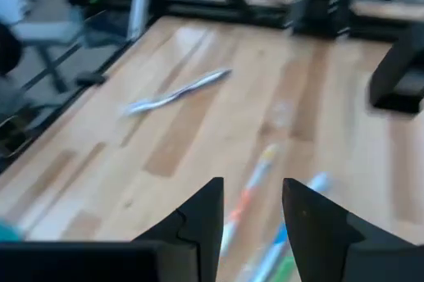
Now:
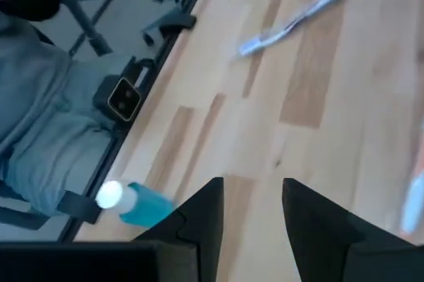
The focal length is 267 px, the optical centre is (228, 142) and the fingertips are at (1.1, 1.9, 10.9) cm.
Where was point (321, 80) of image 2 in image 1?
[186, 140]
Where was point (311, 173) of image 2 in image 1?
[151, 216]
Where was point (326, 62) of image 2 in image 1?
[194, 126]
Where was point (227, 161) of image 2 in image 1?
[87, 199]
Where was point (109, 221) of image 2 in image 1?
out of view
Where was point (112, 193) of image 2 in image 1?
out of view
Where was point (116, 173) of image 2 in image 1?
out of view
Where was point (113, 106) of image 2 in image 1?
out of view
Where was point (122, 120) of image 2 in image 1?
[3, 155]
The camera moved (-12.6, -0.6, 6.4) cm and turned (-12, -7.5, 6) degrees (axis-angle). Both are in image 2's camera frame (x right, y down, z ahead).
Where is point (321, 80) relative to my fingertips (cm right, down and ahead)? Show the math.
Match in image 1: (186, 140)
Lens distortion: small
Corrected for the turn = (186, 140) rotated by (12, 7.5, -6) degrees = (218, 86)
Disparity in x = 218 − 321 = -103 px
Pixels from centre = 218 − 228 = -10 px
Depth = (focal length × move right − pixels from centre × move ahead) / disparity = (267 × (-12.6) − (-10) × 6.4) / (-103) = (-3364.2 − (-64)) / (-103) = -3300.2 / (-103) = 32.0 cm
Right of the camera ≈ 11.3 cm
Down from the camera ≈ -7.4 cm
From the fingertips = (right, down, depth) − fingertips = (11.3, -7.4, 32.0) − (1.1, 1.9, 10.9) = (10.2, -9.3, 21.1) cm
Would closing now pinch that exact spot? no
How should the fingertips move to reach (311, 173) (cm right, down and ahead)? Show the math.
Match in image 1: (151, 216)
Lens distortion: small
Corrected for the turn = (151, 216) rotated by (12, 7.5, -6) degrees = (195, 162)
Disparity in x = 195 − 311 = -116 px
Pixels from centre = 195 − 228 = -33 px
Depth = (focal length × move right − pixels from centre × move ahead) / disparity = (267 × (-12.6) − (-33) × 6.4) / (-116) = (-3364.2 − (-211.2)) / (-116) = -3153 / (-116) = 27.2 cm
Right of the camera = (x − centre x) × depth / focal length = (311 − 228) × 27.2 / 267 = 8.5 cm
Down from the camera = (y − centre y) × depth / focal length = (173 − 142) × 27.2 / 267 = 3.2 cm
From the fingertips = (right, down, depth) − fingertips = (8.5, 3.2, 27.2) − (1.1, 1.9, 10.9) = (7.4, 1.3, 16.3) cm
Would closing now pinch that exact spot? no
